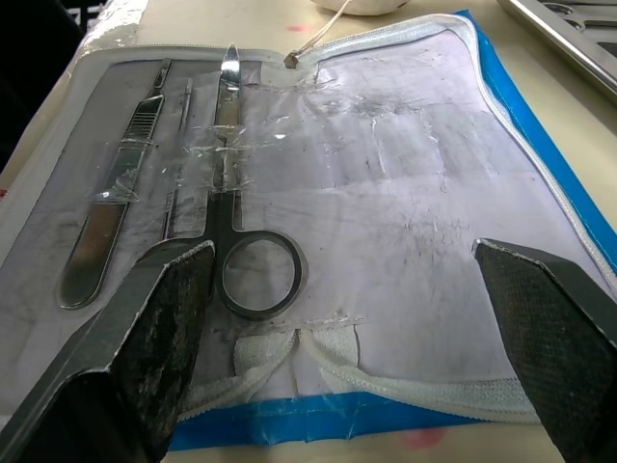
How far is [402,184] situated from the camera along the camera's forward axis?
122 millimetres

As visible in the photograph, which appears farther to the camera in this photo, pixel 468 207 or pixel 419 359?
pixel 468 207

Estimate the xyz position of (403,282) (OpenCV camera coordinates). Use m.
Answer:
(0.025, 0.014, 0.101)

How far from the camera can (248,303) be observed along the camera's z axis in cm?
9.8

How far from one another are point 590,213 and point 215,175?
0.379ft

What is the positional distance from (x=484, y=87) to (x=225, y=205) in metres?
0.12

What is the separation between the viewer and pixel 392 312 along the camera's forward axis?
0.10 m

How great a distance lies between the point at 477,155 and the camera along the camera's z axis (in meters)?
0.13

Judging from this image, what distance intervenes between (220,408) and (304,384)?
1.9 cm

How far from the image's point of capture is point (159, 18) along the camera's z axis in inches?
9.31

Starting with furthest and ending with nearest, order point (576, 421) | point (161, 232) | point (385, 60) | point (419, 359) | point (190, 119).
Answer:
point (385, 60), point (190, 119), point (161, 232), point (419, 359), point (576, 421)

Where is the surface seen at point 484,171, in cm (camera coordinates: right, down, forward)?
(5.8, -1.9, 12.4)

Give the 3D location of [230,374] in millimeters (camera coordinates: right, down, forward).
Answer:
(-18, 34, 86)

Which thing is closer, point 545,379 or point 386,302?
point 545,379

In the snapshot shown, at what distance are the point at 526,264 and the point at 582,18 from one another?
207 millimetres

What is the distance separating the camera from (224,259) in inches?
4.13

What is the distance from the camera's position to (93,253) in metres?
0.10

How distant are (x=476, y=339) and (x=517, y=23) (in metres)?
0.20

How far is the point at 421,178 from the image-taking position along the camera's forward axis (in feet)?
0.40

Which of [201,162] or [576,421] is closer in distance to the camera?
[576,421]

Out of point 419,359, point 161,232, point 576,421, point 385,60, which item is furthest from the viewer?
point 385,60

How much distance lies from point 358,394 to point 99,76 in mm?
162

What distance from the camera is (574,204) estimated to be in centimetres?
11.3
